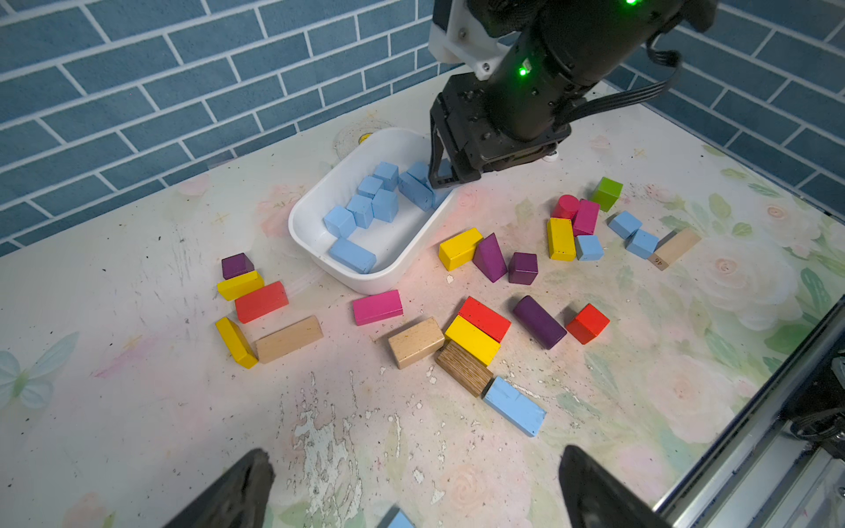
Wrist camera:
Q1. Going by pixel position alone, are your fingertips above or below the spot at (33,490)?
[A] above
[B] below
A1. A

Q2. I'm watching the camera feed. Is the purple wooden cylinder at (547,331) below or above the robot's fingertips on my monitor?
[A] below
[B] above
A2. B

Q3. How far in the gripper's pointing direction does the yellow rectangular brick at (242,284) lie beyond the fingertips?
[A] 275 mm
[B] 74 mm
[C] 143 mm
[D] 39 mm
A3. A

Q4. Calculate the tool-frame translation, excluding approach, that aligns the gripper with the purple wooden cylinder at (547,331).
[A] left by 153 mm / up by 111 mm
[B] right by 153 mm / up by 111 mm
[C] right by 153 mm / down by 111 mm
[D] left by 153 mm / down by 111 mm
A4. C

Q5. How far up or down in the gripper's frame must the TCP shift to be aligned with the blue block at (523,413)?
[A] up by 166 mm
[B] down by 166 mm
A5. B

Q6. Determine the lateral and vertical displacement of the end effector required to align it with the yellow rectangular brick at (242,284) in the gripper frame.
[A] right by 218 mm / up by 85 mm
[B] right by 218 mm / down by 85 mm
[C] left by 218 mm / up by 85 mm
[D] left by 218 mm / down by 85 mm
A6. D

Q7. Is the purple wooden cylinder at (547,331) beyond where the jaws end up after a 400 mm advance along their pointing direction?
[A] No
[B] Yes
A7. A

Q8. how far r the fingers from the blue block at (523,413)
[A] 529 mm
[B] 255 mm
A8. B

